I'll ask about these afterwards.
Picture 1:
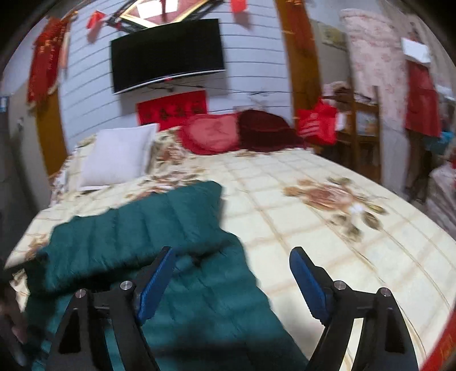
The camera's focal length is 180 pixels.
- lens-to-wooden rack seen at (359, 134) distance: 0.860 m
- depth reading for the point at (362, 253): 0.221 m
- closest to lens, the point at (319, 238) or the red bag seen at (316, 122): the point at (319, 238)
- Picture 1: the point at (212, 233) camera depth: 0.261 m
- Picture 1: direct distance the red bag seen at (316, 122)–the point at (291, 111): 0.282 m
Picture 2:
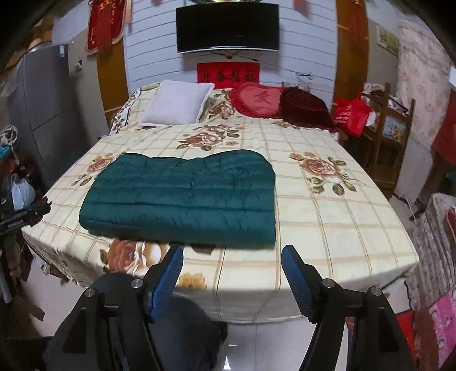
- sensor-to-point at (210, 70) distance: 1.070 m
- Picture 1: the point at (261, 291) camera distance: 0.184 m
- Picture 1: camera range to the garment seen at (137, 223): 0.261 m
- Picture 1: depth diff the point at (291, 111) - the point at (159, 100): 0.229 m
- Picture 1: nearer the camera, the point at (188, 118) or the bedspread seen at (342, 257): the bedspread seen at (342, 257)
